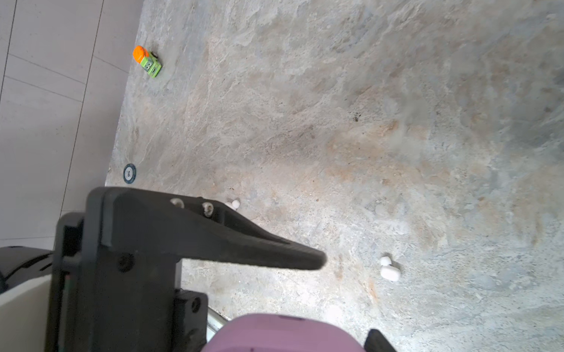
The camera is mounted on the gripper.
How far off is the white earbud at <389, 269> from point <279, 50>? Tell me briefly. About 12.8 inches apart.
How far off is point <393, 44> from point <17, 5>? Tell me briefly. About 25.0 inches apart.
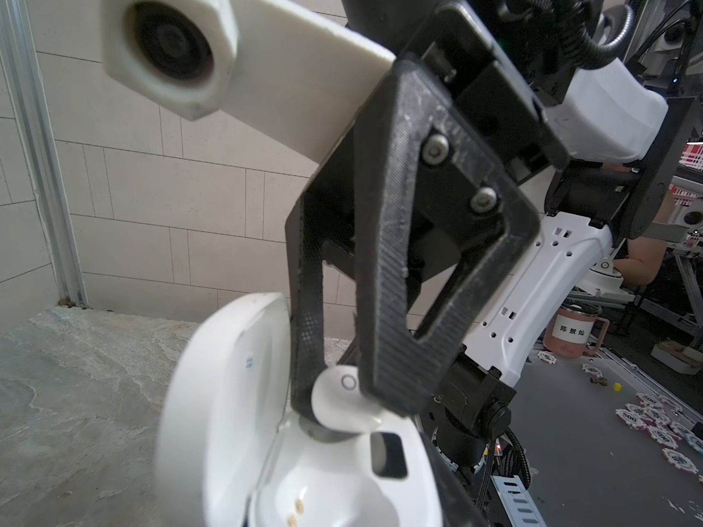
How far off is point <544, 394> from point <158, 70>? Tell me briefly. About 27.8 inches apart.
How far off is point <139, 471> from point <89, 194>? Tell me briefly. About 20.7 inches apart.
